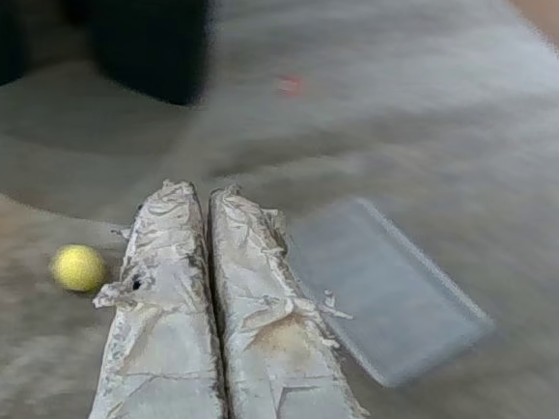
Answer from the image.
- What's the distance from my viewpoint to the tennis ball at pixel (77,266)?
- 84.4 cm
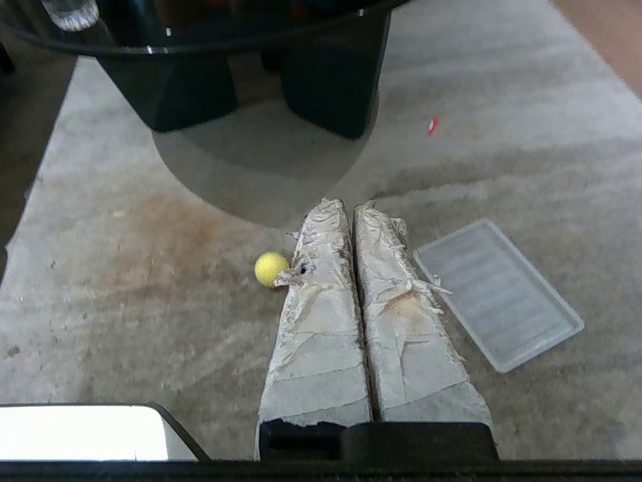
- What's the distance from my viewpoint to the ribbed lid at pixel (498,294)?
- 80.7 cm
